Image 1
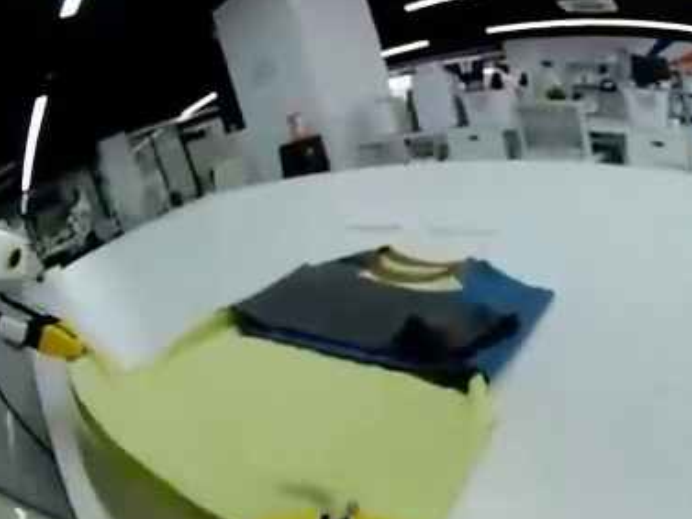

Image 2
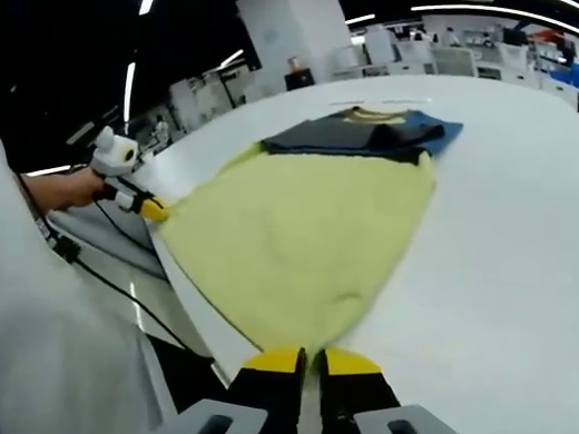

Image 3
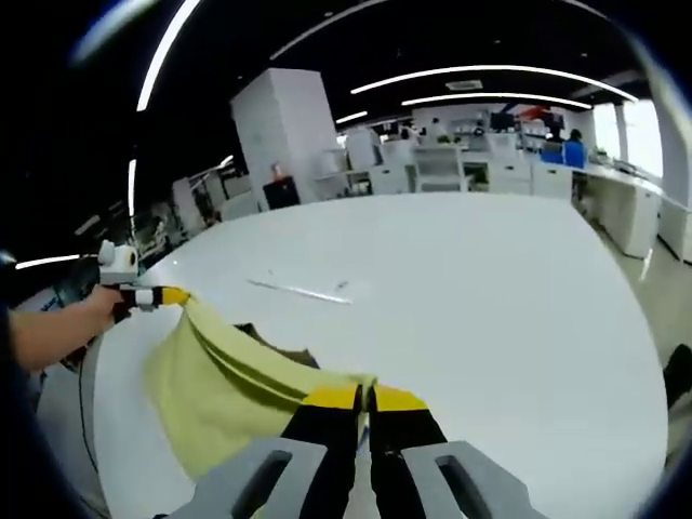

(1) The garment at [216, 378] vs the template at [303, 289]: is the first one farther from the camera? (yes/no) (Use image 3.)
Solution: No.
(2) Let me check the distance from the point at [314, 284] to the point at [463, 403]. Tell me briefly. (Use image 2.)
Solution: Roughly 0.11 m in a straight line.
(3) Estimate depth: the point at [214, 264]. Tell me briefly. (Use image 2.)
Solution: 0.20 m or so.
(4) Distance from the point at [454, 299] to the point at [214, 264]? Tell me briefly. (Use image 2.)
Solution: Close to 0.19 m.
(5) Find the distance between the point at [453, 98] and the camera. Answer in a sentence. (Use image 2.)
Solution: It's roughly 0.39 m from the lens.
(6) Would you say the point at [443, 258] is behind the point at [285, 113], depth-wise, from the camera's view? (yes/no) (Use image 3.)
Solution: No.
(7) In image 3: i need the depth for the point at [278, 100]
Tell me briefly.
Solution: 2.04 m.
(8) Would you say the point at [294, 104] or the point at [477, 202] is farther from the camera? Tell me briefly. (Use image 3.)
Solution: Looks like the point at [294, 104].
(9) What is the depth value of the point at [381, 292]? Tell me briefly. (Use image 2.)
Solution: Close to 0.12 m.
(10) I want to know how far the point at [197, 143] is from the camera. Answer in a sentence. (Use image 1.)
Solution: It's 4.99 m away.
